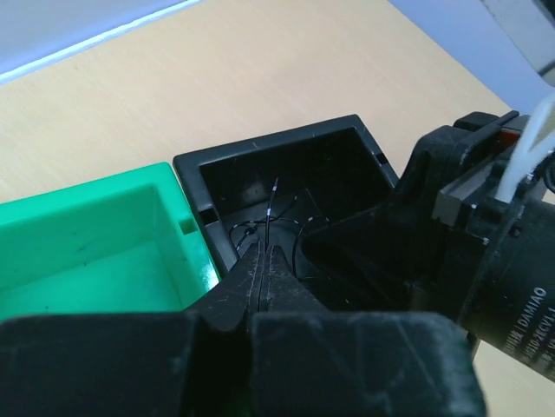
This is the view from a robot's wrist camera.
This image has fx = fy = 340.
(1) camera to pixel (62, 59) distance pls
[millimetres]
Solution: 252 millimetres
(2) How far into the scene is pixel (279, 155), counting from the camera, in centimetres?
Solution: 19.1 centimetres
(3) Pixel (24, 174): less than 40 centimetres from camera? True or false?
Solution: true
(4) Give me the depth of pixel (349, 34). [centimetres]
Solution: 37.1 centimetres
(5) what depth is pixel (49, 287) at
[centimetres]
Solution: 18.7 centimetres
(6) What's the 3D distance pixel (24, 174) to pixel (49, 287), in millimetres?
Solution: 78 millimetres
